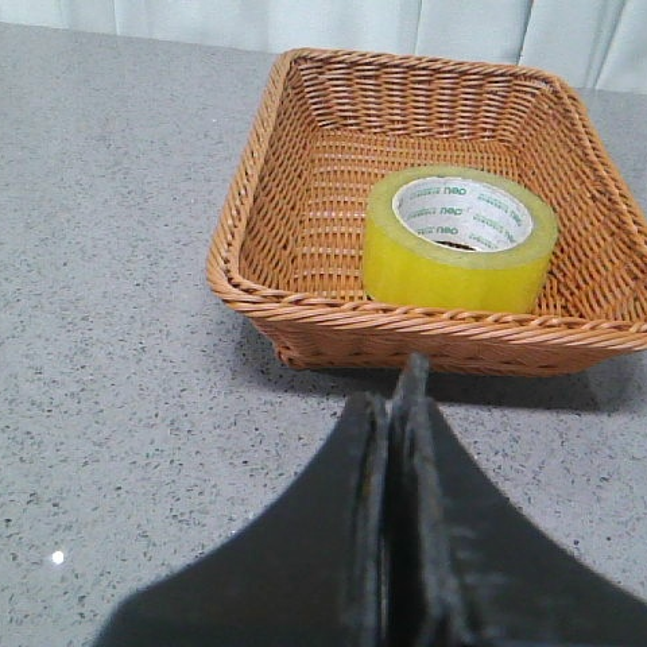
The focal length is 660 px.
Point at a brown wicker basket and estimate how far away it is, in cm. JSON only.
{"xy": [347, 117], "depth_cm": 56.4}
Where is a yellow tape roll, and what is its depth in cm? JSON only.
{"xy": [457, 236], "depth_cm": 43.8}
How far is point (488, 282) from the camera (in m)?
0.343
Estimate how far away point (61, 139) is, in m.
0.517
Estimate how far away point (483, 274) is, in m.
0.341
